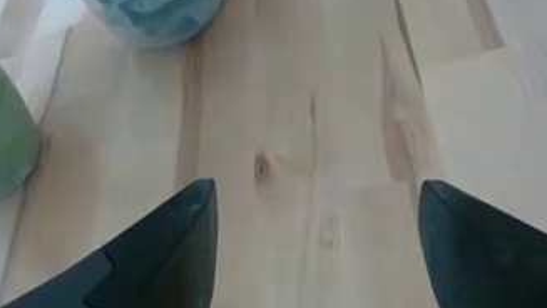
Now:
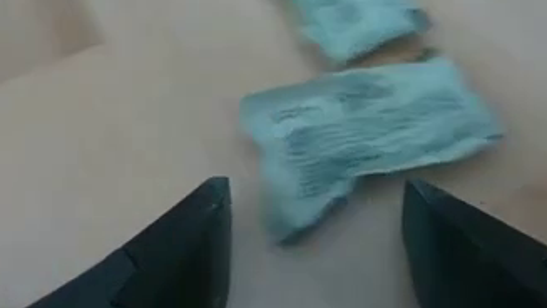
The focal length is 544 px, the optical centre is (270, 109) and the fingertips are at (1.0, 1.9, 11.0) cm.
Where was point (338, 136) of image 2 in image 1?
out of view
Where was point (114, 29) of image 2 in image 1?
[510, 40]
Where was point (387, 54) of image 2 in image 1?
out of view
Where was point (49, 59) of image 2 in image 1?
[475, 51]
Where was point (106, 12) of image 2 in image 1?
[507, 30]
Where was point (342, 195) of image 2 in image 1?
out of view
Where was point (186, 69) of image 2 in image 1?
out of view
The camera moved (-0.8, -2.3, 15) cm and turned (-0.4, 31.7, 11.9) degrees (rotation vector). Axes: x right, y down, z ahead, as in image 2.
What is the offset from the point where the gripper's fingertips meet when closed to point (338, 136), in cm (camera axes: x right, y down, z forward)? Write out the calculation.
In image 1: out of view, so can't triangulate
Estimated depth ~ 11.5 cm
Right of the camera = (x - centre x) * depth / focal length = (338 - 270) * 11.5 / 544 = 1.4 cm
Down from the camera = (y - centre y) * depth / focal length = (136 - 109) * 11.5 / 544 = 0.6 cm
From the fingertips = (right, down, depth) - fingertips = (1.4, 0.6, 11.5) - (1.0, 1.9, 11.0) = (0.4, -1.3, 0.5) cm
If I closed now, would that point be between the fingertips? maybe
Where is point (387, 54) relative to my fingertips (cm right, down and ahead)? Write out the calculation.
In image 1: out of view, so can't triangulate
Estimated depth ~ 13.4 cm
Right of the camera = (x - centre x) * depth / focal length = (387 - 270) * 13.4 / 544 = 2.9 cm
Down from the camera = (y - centre y) * depth / focal length = (54 - 109) * 13.4 / 544 = -1.4 cm
From the fingertips = (right, down, depth) - fingertips = (2.9, -1.4, 13.4) - (1.0, 1.9, 11.0) = (1.9, -3.3, 2.4) cm
If I closed now, would that point be between the fingertips? no
